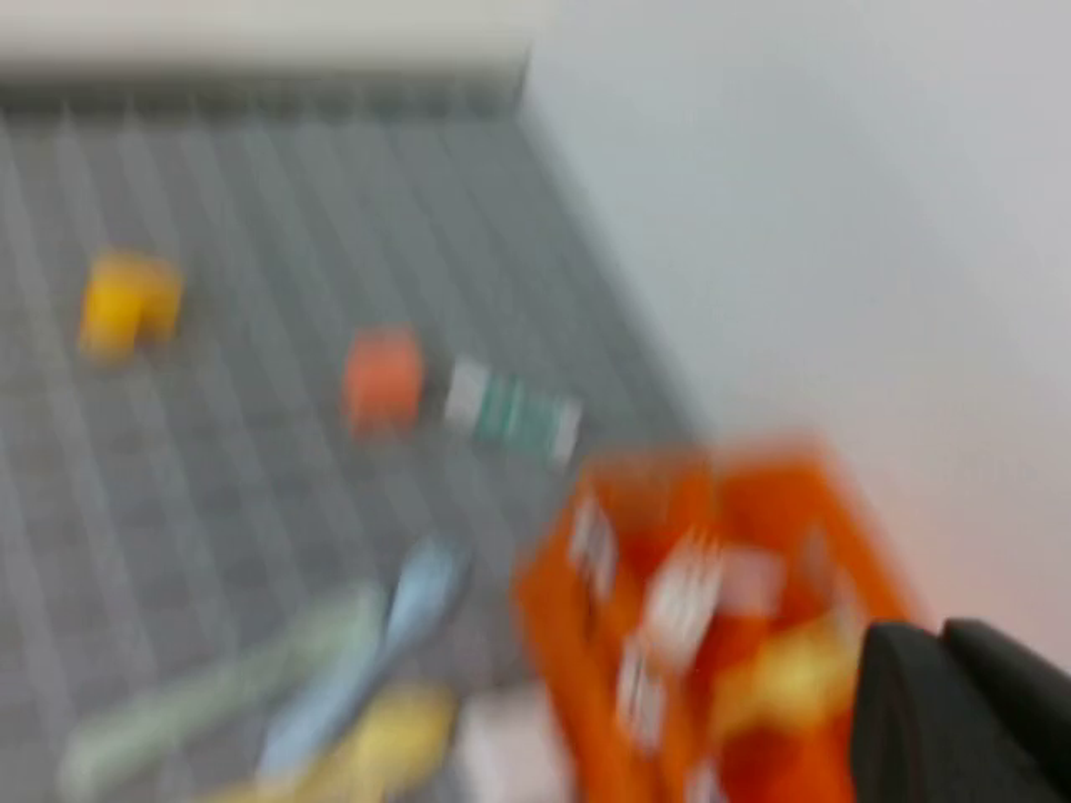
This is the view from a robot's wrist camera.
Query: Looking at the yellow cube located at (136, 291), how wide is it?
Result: 5.1 cm
